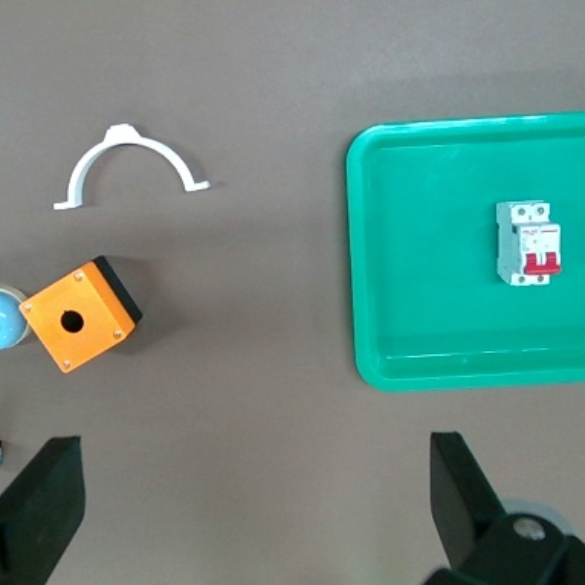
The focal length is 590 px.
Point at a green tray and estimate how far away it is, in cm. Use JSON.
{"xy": [439, 323], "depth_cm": 60.1}
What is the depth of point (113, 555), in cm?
65.2
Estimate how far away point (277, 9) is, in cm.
55.2
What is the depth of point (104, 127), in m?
0.57
